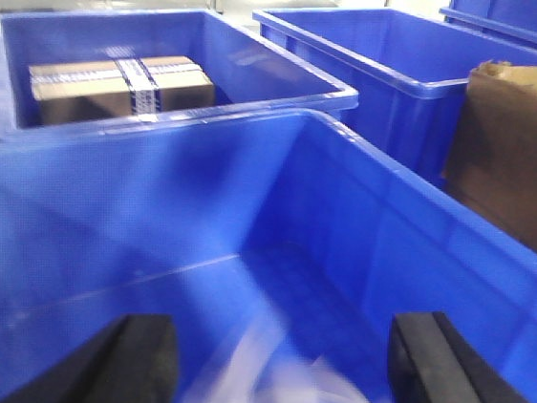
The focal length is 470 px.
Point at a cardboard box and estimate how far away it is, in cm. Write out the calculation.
Position in the image: (81, 91)
Endpoints: (34, 96), (208, 78)
Apparent span = √((208 - 34)² + (96 - 78)²) = 175 px
Real span ≈ 24.8 cm
Distance from the camera = focal length · real span / apparent span = 470 · 24.8 / 175 = 66.6 cm
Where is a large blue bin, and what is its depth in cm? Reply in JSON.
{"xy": [406, 62], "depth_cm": 98.7}
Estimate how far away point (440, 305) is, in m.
0.36
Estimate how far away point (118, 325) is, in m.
0.10
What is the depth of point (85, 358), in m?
0.09
